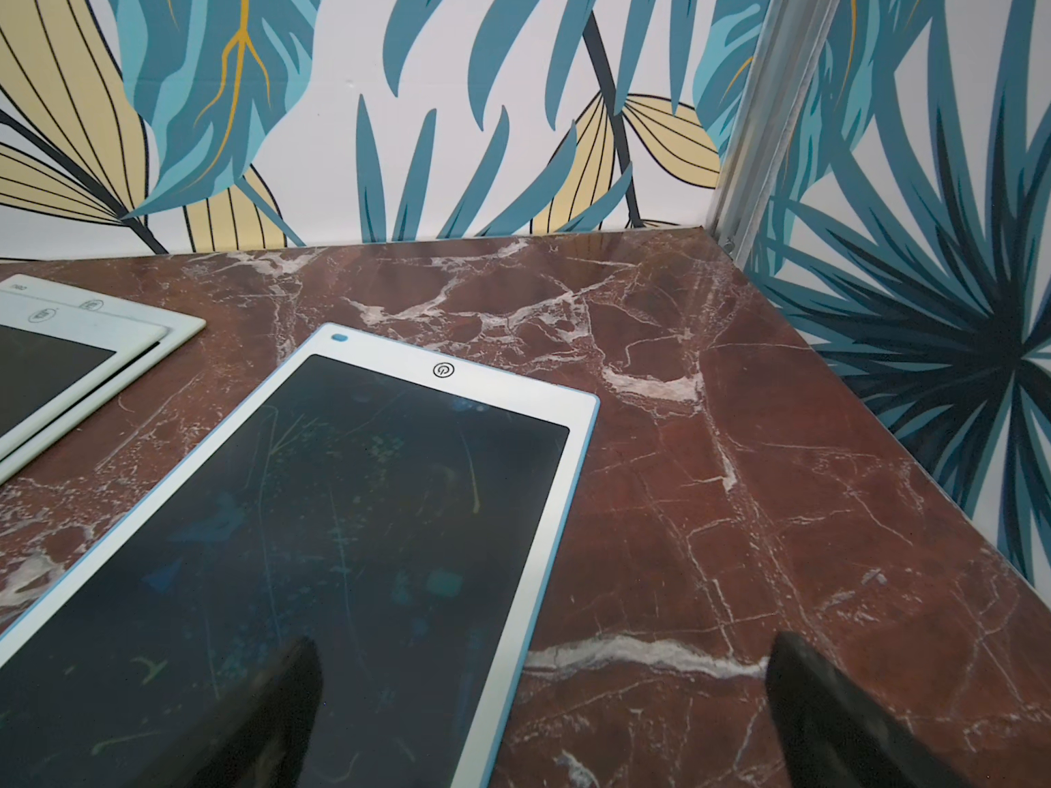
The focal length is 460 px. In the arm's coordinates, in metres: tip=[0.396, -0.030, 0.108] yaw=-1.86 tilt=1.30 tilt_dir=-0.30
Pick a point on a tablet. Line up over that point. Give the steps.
Tablet: at (236, 664)
Spot straight below the gripper: (529, 772)
Offset right in the picture ≈ -0.111 m
Offset up in the picture ≈ 0.026 m
Picture right, in the arm's axes = (cos(yaw), sin(yaw)) = (cos(-1.86), sin(-1.86)) = (-0.285, -0.958)
Picture up, in the arm's axes = (-sin(yaw), cos(yaw)) = (0.958, -0.285)
Move = offset right · picture right + offset up · picture up = -0.111 · (-0.285, -0.958) + 0.026 · (0.958, -0.285) = (0.057, 0.099) m
Goal = tip + move = (0.396, -0.030) + (0.057, 0.099) = (0.453, 0.069) m
Length of the move = √(0.057² + 0.099²) = 0.114 m
Lined up already (within 0.02 m)? 0.114 ≥ 0.02, so no
